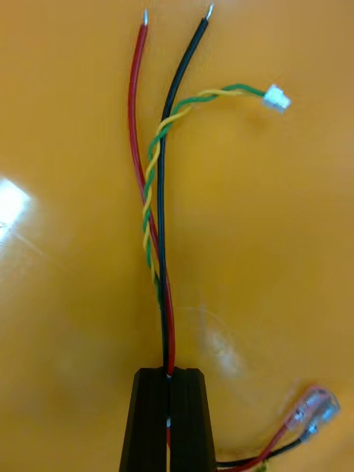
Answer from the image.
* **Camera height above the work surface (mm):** 82
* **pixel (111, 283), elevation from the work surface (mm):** 0
